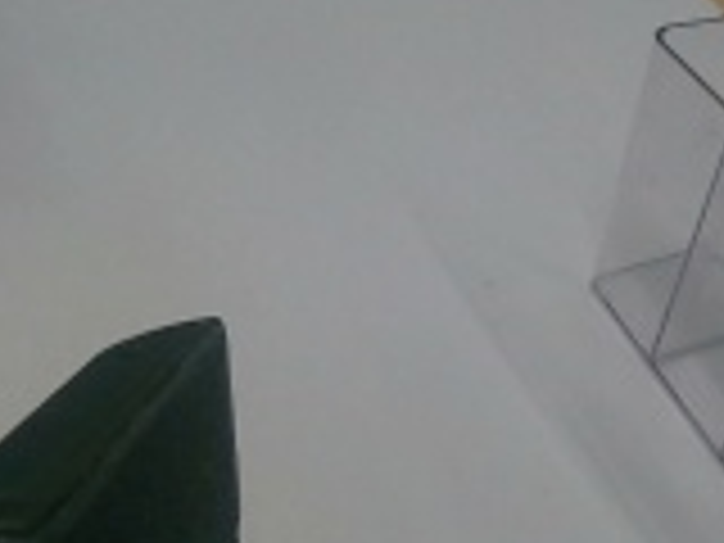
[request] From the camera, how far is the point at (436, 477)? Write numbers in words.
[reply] two hundred eighty-five millimetres
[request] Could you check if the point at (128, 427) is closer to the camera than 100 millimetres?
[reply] yes
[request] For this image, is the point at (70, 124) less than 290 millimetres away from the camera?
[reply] no
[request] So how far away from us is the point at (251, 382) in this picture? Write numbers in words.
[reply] three hundred eight millimetres
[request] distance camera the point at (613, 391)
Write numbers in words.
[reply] three hundred twelve millimetres
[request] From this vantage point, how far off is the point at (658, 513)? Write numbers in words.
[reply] two hundred seventy-nine millimetres
